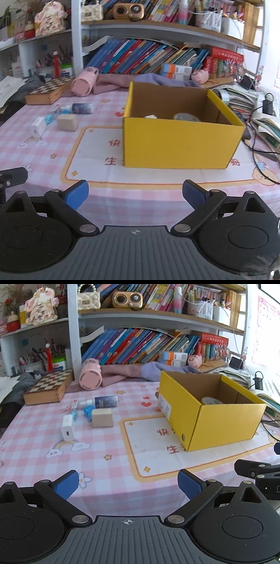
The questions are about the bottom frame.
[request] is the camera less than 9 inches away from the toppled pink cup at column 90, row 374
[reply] no
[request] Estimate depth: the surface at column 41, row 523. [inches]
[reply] 1.9 inches
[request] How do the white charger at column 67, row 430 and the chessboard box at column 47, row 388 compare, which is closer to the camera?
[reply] the white charger
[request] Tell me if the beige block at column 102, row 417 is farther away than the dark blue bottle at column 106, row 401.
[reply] no
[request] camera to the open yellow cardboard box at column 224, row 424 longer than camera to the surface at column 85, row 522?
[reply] yes
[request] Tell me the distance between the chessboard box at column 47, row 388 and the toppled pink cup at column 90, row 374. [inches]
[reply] 6.7 inches
